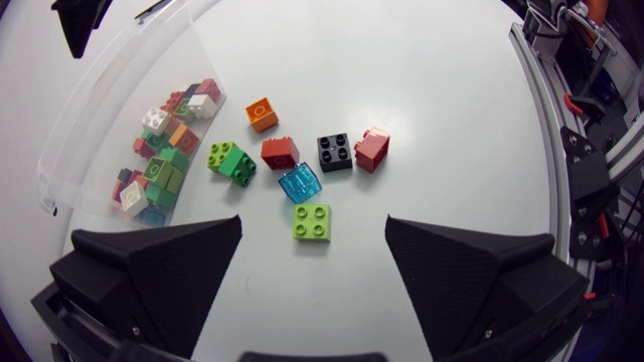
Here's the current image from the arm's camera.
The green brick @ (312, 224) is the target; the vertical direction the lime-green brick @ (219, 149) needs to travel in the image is down.
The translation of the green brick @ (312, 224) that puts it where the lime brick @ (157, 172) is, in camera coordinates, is 0.183 m to the left, 0.043 m up and 0.029 m forward.
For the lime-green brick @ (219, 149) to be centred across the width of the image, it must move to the right.
